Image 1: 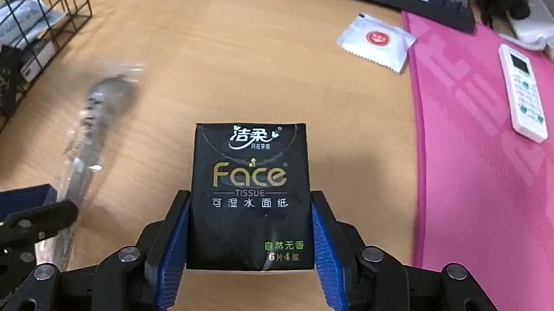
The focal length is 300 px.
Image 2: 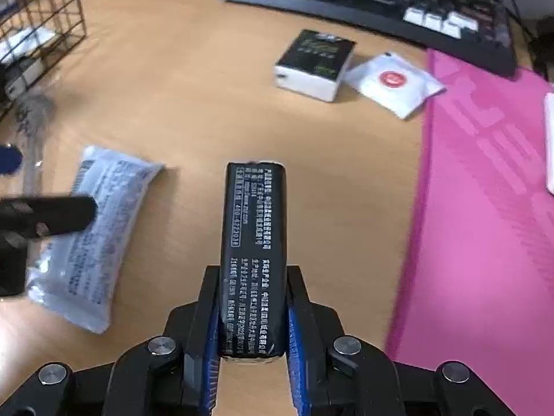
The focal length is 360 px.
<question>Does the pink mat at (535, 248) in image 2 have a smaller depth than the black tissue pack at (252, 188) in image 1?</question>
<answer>no</answer>
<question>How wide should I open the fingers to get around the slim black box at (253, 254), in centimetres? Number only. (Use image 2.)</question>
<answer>1.9</answer>
